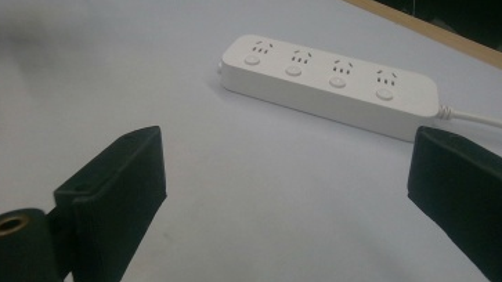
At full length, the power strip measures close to 19.8cm.
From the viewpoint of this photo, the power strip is 26.0cm away.
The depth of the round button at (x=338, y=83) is 27.0cm.
